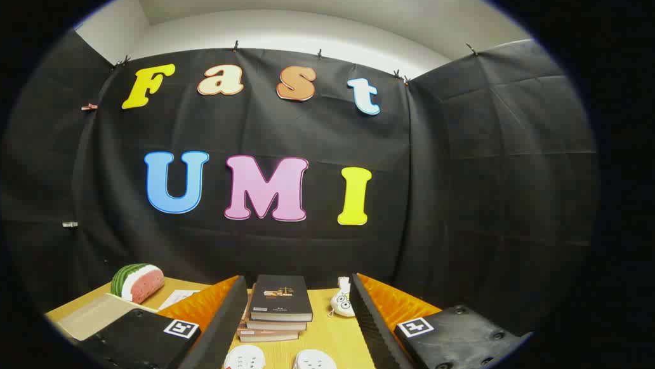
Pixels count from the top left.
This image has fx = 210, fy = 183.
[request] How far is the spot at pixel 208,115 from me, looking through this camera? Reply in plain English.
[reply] It's roughly 82.7 cm from the lens.
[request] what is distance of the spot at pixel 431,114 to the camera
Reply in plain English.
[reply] It's about 106.0 cm away.
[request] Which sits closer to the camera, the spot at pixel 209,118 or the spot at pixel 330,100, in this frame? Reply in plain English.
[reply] It looks like the spot at pixel 209,118 is nearer.
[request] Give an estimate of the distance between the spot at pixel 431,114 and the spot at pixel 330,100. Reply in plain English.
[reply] Looks like 60.0 cm.
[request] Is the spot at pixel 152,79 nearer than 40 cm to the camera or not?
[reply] nope
